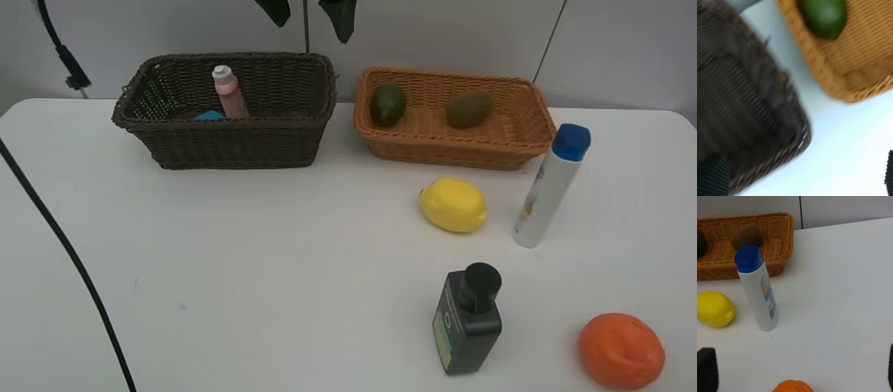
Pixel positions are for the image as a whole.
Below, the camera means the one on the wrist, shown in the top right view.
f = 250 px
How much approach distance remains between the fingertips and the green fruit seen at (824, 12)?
The green fruit seen at (824, 12): 0.227 meters.
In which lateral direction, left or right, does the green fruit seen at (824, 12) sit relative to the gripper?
Right, judging by the image.
